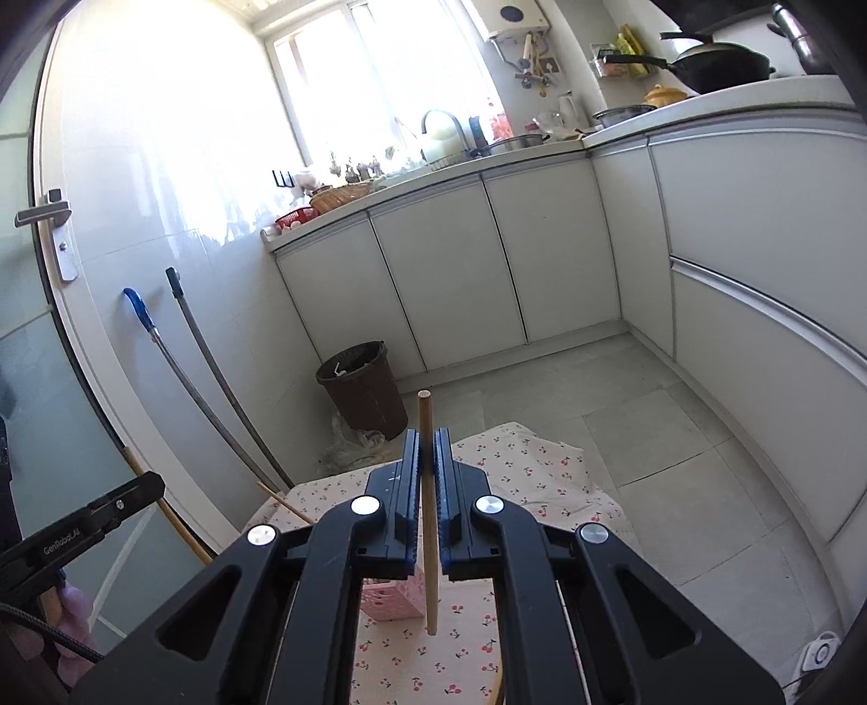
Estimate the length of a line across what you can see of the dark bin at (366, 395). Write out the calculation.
Actual size ≈ 21.3 cm
Edge pixels: (335, 404), (396, 385)
Size in the image = √((396 - 335)² + (404 - 385)²) = 64 px
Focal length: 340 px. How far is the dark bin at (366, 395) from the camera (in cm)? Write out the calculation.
Depth = focal length · actual size / size in the image = 340 · 21.3 / 64 = 113.2 cm
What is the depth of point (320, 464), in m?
1.08
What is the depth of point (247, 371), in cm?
87.8
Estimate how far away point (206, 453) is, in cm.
63.6
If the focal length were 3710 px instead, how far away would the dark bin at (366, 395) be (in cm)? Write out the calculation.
Depth = focal length · actual size / size in the image = 3710 · 21.3 / 64 = 1234.7 cm
